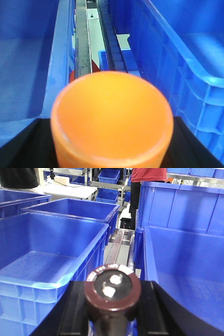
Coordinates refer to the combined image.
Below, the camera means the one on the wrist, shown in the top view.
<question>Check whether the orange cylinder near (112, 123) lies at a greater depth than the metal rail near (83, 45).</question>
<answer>Nope</answer>
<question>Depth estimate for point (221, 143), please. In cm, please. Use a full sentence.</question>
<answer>Point (221, 143) has a depth from the camera of 29.7 centimeters.</answer>
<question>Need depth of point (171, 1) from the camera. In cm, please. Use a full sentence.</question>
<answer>From the lens, point (171, 1) is about 56.5 centimeters away.</answer>
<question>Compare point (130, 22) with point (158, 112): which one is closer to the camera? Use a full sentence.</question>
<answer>Looking at point (130, 22) and point (158, 112), what sits nearer the lens is point (158, 112).</answer>
